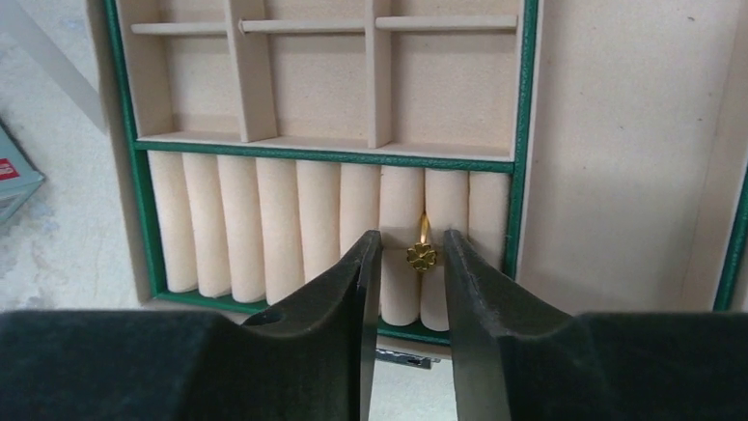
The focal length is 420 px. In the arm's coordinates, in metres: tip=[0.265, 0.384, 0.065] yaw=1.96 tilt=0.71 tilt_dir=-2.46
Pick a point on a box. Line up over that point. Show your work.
Box: at (635, 48)
Going straight down, the gripper lands at: (412, 238)
Gap right in the picture ≈ 0.070 m
Gap up in the picture ≈ 0.064 m
Picture right, in the arm's axes = (cos(yaw), sin(yaw)) = (cos(1.96), sin(1.96)) = (-0.379, 0.925)
Picture up, in the arm's axes = (-sin(yaw), cos(yaw)) = (-0.925, -0.379)
Move = gap right × picture right + gap up × picture up = 0.070 × (-0.379, 0.925) + 0.064 × (-0.925, -0.379) = (-0.086, 0.040) m
Target = tip + move = (0.265, 0.384) + (-0.086, 0.040) = (0.179, 0.424) m
Length of the move = √((-0.086)² + 0.040²) = 0.095 m
Lined up to begin with (within 0.02 m)? 0.095 ≥ 0.02, so no
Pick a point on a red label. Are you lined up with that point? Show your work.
Red label: at (10, 174)
Going straight down, the gripper lands at: (412, 238)
Gap right in the picture ≈ -0.248 m
Gap up in the picture ≈ 0.009 m
Picture right, in the arm's axes = (cos(yaw), sin(yaw)) = (cos(1.96), sin(1.96)) = (-0.379, 0.925)
Picture up, in the arm's axes = (-sin(yaw), cos(yaw)) = (-0.925, -0.379)
Move = gap right × picture right + gap up × picture up = -0.248 × (-0.379, 0.925) + 0.009 × (-0.925, -0.379) = (0.086, -0.233) m
Target = tip + move = (0.265, 0.384) + (0.086, -0.233) = (0.351, 0.151) m
Length of the move = √(0.086² + (-0.233)²) = 0.248 m
Lined up (within 0.02 m)? 0.248 ≥ 0.02, so no
